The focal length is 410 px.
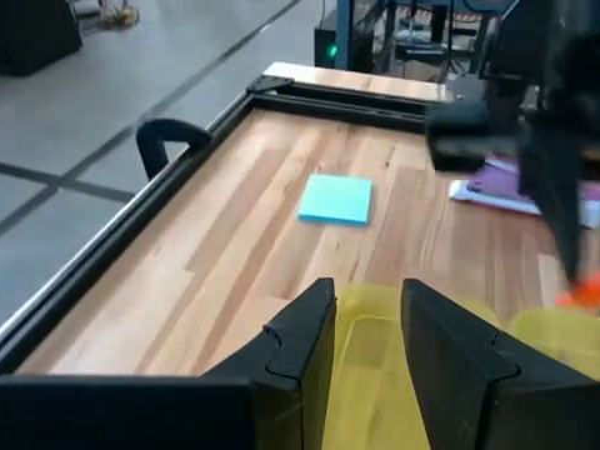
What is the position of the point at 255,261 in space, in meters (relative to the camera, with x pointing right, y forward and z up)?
(-0.043, 0.406, -0.037)

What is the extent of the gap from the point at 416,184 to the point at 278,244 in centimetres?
19.2

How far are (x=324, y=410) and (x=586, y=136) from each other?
21.5 centimetres

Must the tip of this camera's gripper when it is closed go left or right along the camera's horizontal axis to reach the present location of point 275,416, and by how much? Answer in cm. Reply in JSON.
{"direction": "left", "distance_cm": 2.3}

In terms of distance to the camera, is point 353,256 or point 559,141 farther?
point 353,256

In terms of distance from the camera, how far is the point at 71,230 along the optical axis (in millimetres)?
1746

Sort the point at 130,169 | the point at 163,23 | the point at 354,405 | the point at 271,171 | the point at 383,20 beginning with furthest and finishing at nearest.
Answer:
the point at 163,23, the point at 383,20, the point at 130,169, the point at 271,171, the point at 354,405

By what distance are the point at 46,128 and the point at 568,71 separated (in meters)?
2.707

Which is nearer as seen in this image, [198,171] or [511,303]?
[511,303]

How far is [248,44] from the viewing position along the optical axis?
129.15 inches

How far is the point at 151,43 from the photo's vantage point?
332.5 centimetres

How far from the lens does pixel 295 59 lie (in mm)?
3040

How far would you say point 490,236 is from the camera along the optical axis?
417 mm

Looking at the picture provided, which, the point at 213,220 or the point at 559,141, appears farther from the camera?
the point at 213,220

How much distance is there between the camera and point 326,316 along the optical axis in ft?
0.266

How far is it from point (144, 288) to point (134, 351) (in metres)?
0.065

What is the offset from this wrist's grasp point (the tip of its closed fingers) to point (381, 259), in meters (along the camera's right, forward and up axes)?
(0.062, 0.292, -0.015)

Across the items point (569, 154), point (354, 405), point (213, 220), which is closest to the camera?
point (569, 154)

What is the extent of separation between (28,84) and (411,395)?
10.818 ft

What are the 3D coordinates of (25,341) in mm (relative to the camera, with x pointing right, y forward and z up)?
(-217, 339, -93)

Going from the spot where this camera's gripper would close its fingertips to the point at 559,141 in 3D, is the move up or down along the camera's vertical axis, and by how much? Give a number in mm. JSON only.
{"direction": "up", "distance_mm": 66}

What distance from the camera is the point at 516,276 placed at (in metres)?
0.375

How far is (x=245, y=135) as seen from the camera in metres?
0.580

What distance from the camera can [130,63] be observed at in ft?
9.968

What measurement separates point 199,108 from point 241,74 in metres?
0.523

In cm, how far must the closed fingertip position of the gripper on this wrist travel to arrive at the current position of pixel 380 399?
22.5

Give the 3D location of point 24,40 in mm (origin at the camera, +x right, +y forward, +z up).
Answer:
(-1801, 2828, 1211)
